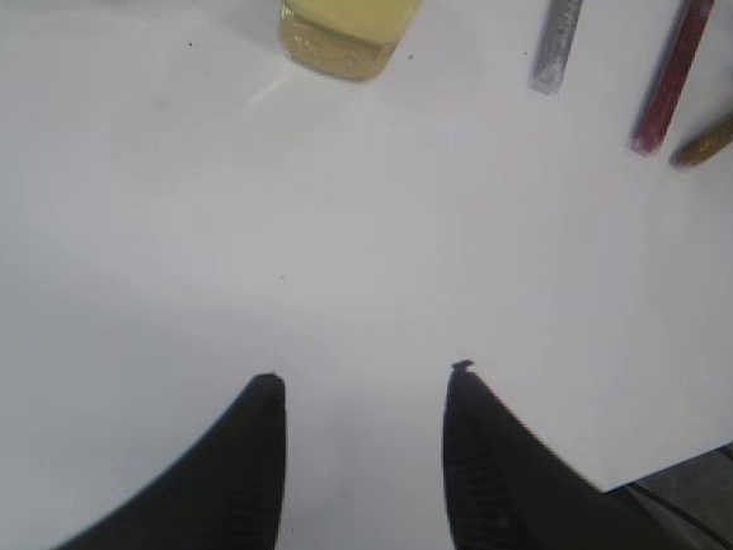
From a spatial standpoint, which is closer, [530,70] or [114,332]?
[114,332]

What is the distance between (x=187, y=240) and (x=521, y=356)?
18.5 cm

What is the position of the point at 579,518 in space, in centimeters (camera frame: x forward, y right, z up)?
(7.4, 2.4, -2.8)

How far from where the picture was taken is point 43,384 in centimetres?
29.3

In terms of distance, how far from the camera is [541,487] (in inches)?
3.17

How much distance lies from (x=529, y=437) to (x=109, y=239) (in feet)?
0.849

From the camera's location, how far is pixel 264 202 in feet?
1.041

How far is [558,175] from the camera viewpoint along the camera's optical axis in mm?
349

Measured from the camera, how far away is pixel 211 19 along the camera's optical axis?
0.317 m

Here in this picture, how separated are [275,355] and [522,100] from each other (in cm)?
19.3

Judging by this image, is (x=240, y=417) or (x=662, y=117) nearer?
(x=240, y=417)

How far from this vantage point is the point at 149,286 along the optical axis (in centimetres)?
30.4

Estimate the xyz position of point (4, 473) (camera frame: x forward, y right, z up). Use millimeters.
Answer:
(288, -165, -90)

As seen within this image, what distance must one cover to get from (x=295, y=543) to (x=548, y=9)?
0.315 metres

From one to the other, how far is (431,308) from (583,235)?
0.317 feet

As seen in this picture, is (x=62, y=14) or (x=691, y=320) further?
(x=691, y=320)

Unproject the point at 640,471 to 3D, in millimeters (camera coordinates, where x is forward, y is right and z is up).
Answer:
(348, 148, -106)

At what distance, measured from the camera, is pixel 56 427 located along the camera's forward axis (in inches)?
11.54

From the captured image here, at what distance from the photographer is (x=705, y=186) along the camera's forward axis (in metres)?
0.366

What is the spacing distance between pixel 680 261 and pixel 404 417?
0.594 feet

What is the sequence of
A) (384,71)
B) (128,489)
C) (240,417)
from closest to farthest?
(240,417), (128,489), (384,71)

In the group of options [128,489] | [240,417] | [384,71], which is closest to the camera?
[240,417]

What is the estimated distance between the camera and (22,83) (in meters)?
0.298
